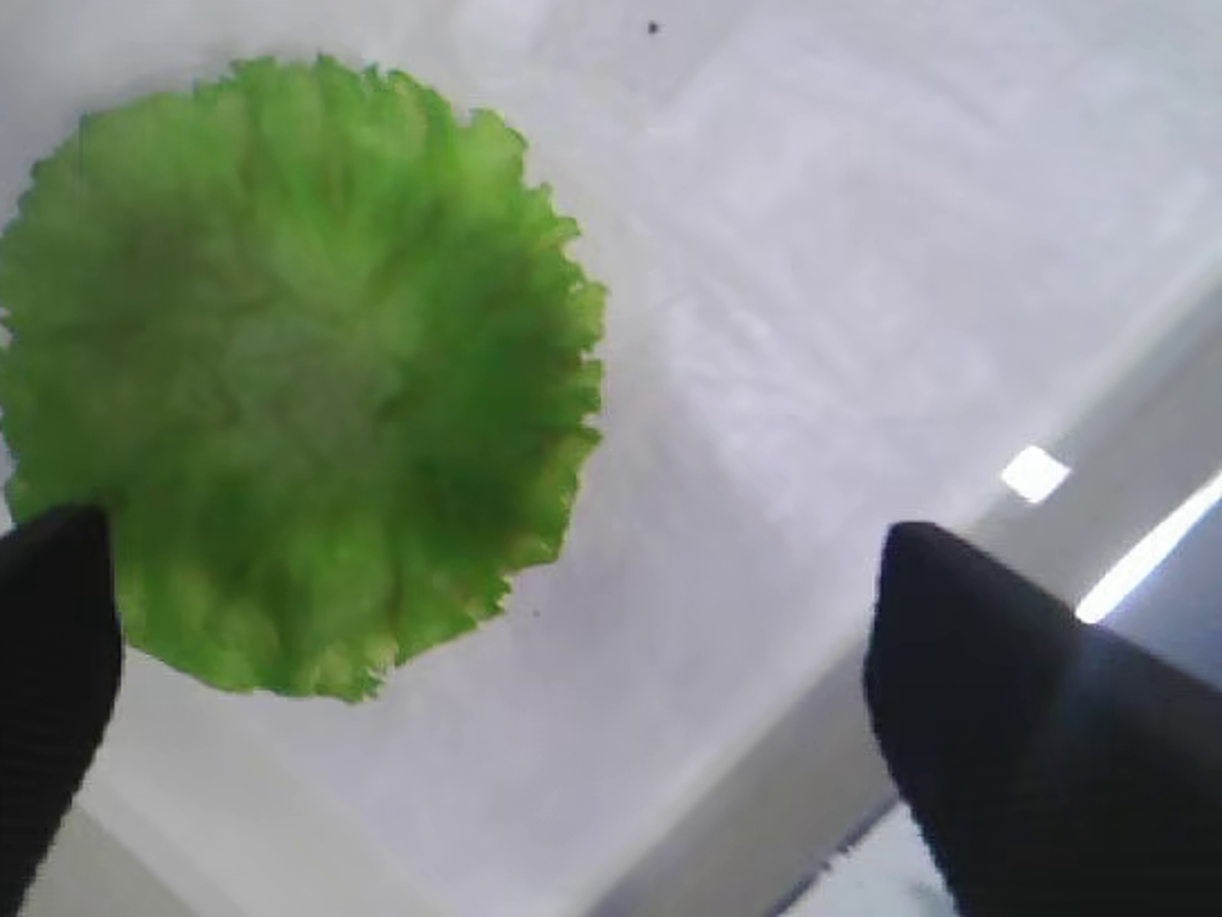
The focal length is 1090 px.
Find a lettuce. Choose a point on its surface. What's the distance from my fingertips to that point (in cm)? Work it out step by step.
Where the fingertips would meet: pixel (506, 569), depth ~ 12.2 cm
Lettuce: pixel (292, 368), depth ~ 20.0 cm
Ahead = object depth - fingertip depth = 20.0 - 12.2 = 7.8 cm
Right of the fingertips ~ -4.0 cm
Down from the fingertips ~ -2.1 cm
Straight-line distance = sqrt(ahead**2 + right**2 + down**2) = sqrt(7.8**2 + (-4.0)**2 + (-2.1)**2) = 9.0 cm
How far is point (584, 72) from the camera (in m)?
0.21
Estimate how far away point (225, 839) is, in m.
0.23
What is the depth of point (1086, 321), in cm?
20.4
